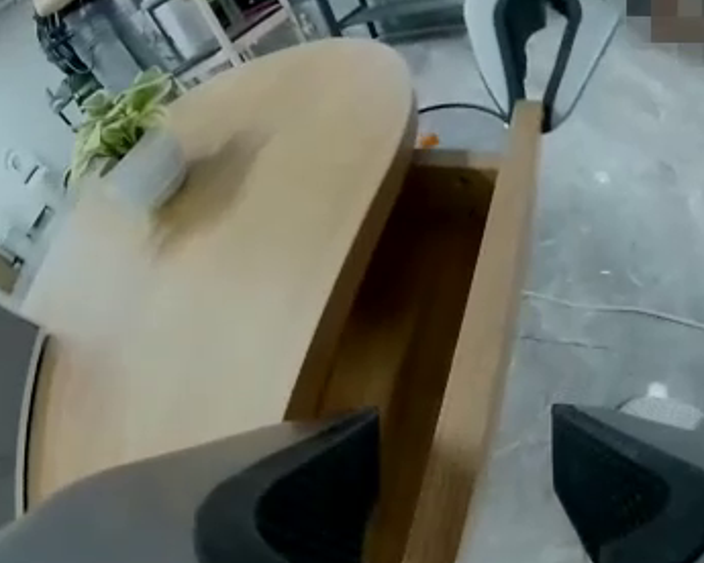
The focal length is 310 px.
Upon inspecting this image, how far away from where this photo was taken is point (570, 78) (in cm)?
12.3

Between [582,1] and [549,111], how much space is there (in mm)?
70

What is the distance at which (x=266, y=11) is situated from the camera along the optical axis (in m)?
0.912

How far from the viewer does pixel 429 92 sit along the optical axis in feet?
3.122

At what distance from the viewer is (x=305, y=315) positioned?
11.1cm

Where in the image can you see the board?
[484,296]

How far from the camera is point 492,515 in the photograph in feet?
1.236

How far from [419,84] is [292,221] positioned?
45.24 inches

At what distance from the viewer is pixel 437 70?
1.016 metres

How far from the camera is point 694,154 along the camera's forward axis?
408mm

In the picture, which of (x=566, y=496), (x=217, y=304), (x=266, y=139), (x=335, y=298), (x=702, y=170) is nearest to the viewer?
(x=566, y=496)

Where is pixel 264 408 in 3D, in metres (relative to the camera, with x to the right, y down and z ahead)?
(-0.030, 0.041, 0.102)

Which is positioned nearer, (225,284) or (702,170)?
(225,284)

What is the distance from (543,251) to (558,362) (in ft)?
0.732

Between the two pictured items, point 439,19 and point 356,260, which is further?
point 439,19

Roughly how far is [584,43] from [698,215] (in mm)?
641

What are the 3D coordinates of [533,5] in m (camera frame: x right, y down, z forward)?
(0.103, -0.186, 0.133)

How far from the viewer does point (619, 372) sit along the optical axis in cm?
36.2
